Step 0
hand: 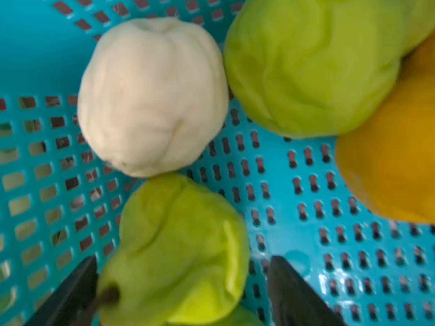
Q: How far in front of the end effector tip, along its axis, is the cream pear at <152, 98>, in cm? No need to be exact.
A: 2
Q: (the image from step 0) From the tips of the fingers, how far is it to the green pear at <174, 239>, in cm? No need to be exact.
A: 1
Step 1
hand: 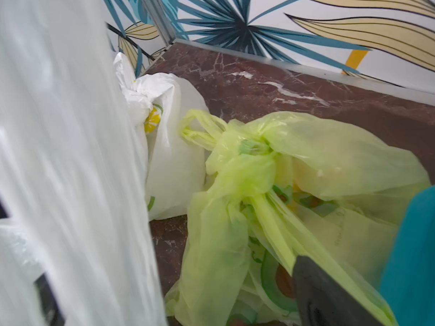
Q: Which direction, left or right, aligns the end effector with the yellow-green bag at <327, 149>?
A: right
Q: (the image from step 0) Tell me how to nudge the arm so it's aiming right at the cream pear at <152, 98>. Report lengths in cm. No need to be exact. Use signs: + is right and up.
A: -1, 6
